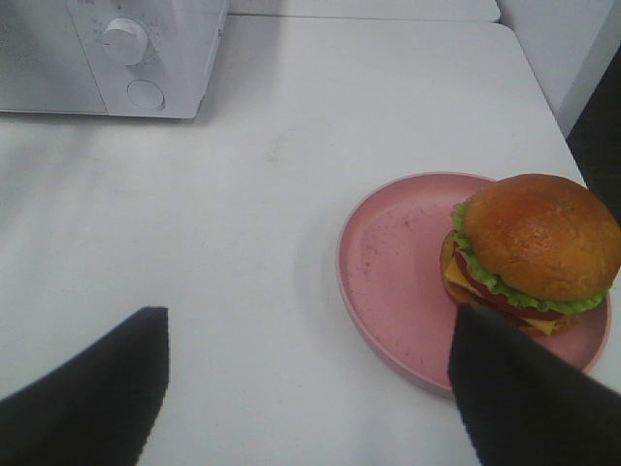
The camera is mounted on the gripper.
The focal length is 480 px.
Query: Estimate how far the pink plate located at (398, 282) sits to the left or right of the gripper tips. Round it. Answer in a sentence.
Result: The lateral move that lines the hand up with the pink plate located at (398, 282) is 8 centimeters to the right.
Query: Estimate how far the burger located at (529, 251) sits to the left or right of the gripper tips. Round it. Answer in a sentence.
Result: The lateral move that lines the hand up with the burger located at (529, 251) is 14 centimeters to the right.
Query: Robot, how far forward along the gripper's axis is the burger located at (529, 251) from your fingertips? Round it. Answer in a sentence.
Result: Depth-wise, along the approach, the burger located at (529, 251) lies in front of the fingers by 17 centimeters.
Query: if the hand moves 20 centimeters straight ahead, does it still fall short of the pink plate located at (398, 282)
(Y/N)
Result: Y
